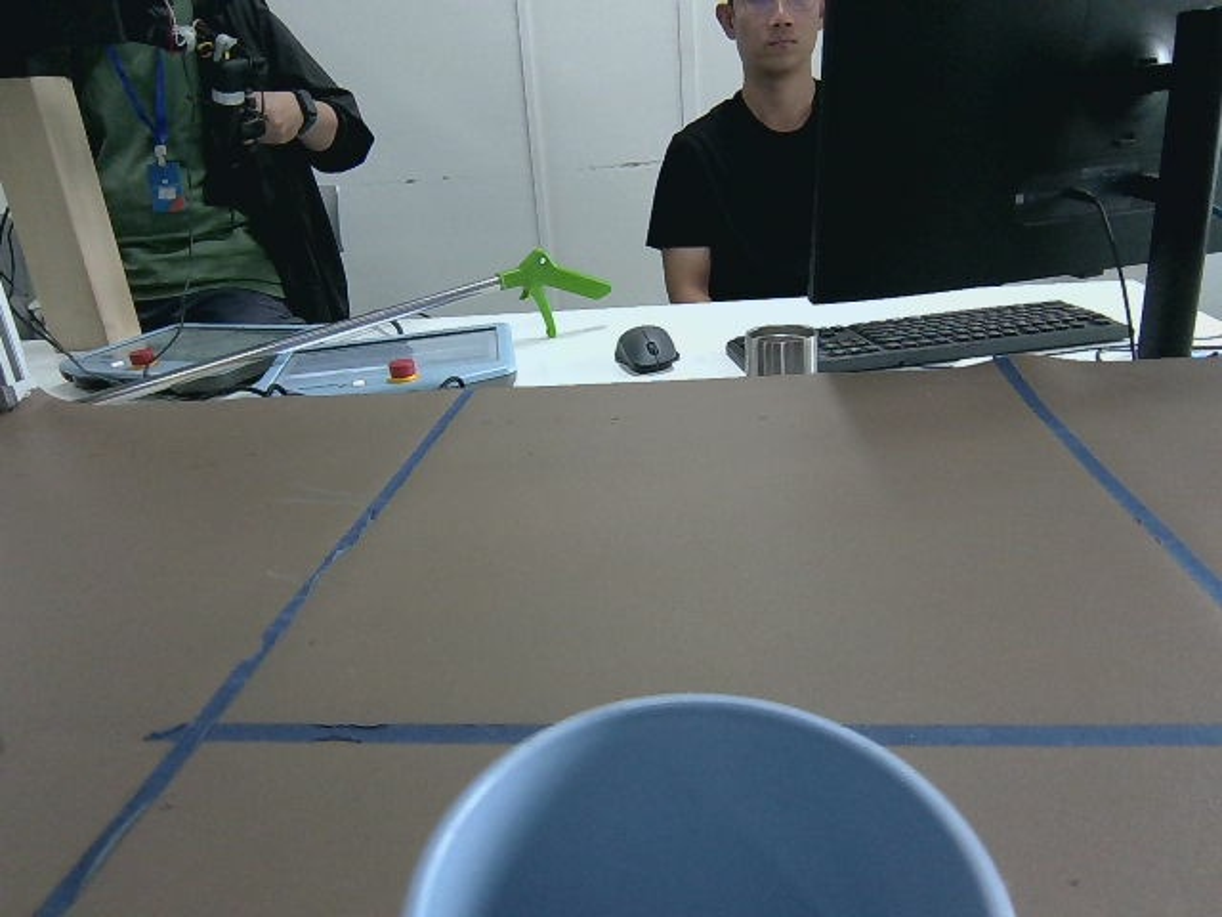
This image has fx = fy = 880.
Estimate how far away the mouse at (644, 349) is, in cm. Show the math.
Real size ≈ 7.2 cm
Opposite edges: (615, 355), (673, 344)
Size in pixels = sqrt((673 - 615)^2 + (355 - 344)^2) = 59 px
Depth = focal length * real size / size in pixels = 880 * 7.2 / 59 = 107.4 cm
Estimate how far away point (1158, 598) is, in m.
0.361
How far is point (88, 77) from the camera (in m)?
1.543
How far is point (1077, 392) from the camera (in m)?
0.583
